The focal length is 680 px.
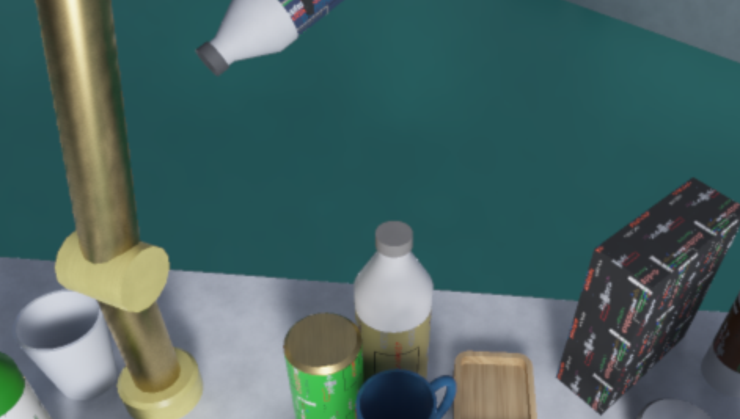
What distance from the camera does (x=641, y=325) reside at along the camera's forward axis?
1.859 feet

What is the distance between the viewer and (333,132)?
222.1cm

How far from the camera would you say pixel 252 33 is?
0.667 m

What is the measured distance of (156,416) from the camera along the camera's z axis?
0.657 m

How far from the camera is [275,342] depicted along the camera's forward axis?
739 mm

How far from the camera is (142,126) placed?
2247 millimetres

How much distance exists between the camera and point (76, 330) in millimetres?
705

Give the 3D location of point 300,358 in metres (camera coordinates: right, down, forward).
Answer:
(-0.055, 0.124, 0.575)

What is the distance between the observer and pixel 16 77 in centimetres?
245.2

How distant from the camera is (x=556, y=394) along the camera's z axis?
0.677m
